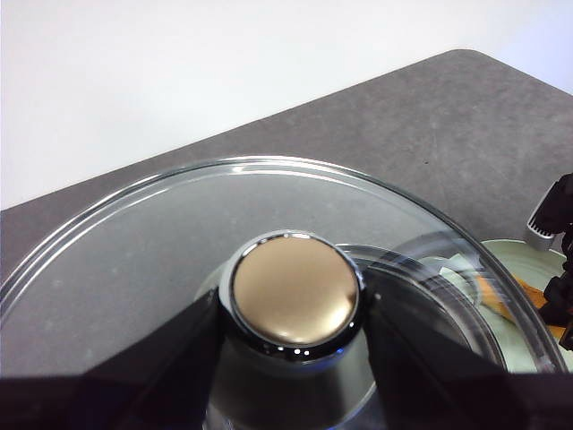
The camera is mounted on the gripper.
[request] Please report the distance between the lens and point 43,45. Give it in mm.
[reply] Roughly 570 mm.
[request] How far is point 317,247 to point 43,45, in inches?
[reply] Close to 24.4 in.
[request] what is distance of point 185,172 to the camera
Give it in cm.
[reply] 21.2 cm from the camera.
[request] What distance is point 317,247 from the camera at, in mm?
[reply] I'd say 127 mm.
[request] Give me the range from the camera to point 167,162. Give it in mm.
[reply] 755 mm or so.
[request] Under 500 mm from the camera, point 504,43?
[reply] nope
